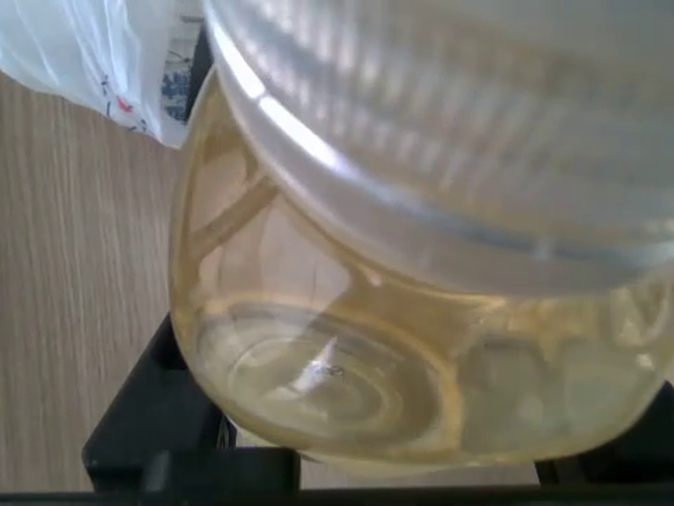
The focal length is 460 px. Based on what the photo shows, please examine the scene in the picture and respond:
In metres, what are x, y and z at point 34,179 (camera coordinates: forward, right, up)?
(0.306, -0.207, 0.050)

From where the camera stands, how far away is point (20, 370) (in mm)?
264

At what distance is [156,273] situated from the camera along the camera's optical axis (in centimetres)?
31.7

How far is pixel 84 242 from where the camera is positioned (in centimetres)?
30.4

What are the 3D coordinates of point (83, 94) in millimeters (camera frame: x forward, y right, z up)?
(309, -174, 109)

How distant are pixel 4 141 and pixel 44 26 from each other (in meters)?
0.082

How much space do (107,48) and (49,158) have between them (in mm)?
90

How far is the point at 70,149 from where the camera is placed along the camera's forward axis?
0.323 meters

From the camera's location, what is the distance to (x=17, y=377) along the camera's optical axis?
0.262m

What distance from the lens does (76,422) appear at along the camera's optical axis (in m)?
0.266

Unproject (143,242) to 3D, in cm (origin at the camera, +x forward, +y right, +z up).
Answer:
(32.1, -13.6, 0.7)

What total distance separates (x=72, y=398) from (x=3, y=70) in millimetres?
221

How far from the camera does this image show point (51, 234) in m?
0.298

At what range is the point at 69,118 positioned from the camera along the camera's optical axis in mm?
331

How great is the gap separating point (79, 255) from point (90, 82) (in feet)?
0.390

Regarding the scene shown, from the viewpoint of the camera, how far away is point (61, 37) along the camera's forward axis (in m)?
0.300

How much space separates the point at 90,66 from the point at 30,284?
0.151m
